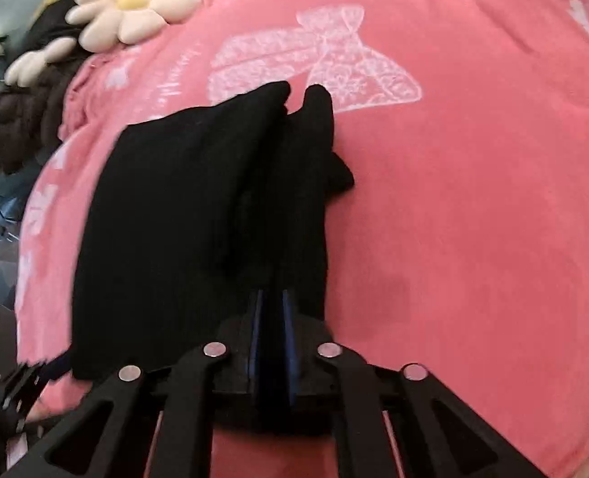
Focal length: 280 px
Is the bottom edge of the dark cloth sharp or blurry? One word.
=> Blurry
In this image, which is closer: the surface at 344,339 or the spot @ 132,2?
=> surface at 344,339
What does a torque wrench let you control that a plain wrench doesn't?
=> How tightly a fastener is turned
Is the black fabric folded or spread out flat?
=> Folded over
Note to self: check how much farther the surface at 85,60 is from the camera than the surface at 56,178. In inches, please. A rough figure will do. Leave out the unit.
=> 6
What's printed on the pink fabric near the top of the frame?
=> It has a white bow-like shape with a lacy pattern inside.
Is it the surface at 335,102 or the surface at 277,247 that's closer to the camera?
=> surface at 277,247
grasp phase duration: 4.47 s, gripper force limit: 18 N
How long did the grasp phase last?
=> The grasp phase lasted 4.47 s.
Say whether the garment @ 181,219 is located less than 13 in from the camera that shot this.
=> Yes
